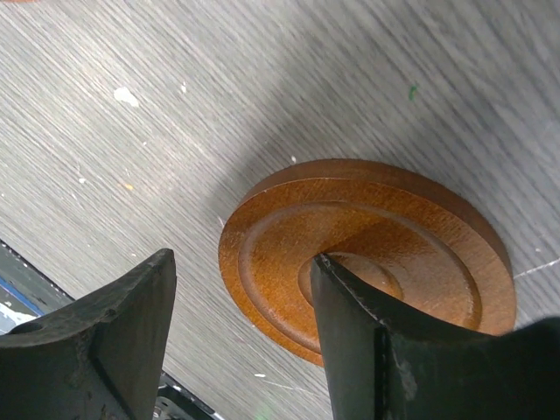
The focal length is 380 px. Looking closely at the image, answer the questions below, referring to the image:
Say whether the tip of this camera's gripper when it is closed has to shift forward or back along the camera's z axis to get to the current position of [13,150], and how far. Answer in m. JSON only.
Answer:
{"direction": "forward", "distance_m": 0.036}

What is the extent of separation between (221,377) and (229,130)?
0.644ft

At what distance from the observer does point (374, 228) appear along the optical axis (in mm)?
127

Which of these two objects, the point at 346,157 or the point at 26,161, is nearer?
the point at 346,157

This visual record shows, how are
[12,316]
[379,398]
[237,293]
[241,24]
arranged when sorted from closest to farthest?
[379,398] < [241,24] < [237,293] < [12,316]

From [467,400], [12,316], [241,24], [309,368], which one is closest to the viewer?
[467,400]

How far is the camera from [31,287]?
0.941 ft

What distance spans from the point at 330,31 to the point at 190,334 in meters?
0.200

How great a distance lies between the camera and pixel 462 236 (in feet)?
0.386

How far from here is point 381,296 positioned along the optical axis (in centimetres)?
9.9

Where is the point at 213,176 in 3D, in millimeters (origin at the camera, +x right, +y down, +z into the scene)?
(-27, -13, 149)

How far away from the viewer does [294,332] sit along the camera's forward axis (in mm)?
176

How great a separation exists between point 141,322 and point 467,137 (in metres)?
0.103

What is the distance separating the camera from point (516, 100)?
3.91 inches

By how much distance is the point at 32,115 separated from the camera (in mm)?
163

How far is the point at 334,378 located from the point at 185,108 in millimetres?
102

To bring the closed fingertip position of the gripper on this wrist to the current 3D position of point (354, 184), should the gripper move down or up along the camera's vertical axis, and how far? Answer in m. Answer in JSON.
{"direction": "up", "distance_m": 0.028}

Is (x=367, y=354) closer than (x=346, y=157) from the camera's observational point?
Yes

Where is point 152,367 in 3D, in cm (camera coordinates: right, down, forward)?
(-3.9, 4.8, 11.2)

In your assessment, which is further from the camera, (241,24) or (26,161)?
(26,161)

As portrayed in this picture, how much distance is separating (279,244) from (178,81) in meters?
0.069

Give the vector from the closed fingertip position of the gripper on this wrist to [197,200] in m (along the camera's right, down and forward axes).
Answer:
(-0.021, -0.024, 0.012)

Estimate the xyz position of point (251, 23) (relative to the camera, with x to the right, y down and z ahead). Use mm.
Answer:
(-8, -54, 108)

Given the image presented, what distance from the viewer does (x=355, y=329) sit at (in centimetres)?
9.0

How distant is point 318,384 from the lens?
222mm

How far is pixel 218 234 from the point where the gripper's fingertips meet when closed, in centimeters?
2.7
